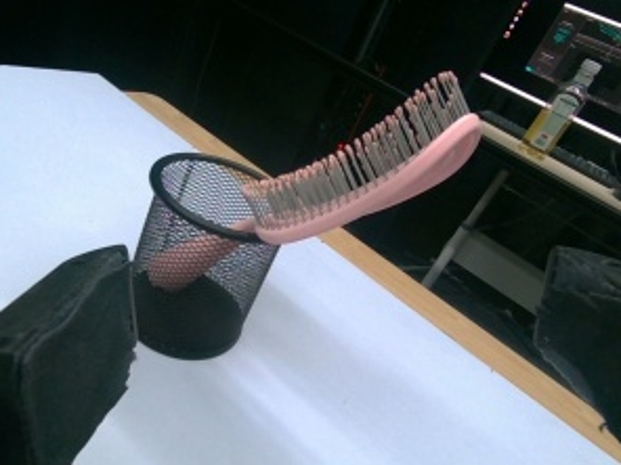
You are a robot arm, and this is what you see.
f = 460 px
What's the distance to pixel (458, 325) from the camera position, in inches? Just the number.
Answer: 19
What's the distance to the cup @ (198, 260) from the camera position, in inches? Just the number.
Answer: 10
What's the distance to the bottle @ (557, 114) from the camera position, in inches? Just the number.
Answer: 44
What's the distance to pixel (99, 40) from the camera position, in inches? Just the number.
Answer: 51
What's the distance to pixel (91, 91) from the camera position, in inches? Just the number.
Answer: 22
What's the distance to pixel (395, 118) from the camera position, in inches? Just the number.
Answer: 8
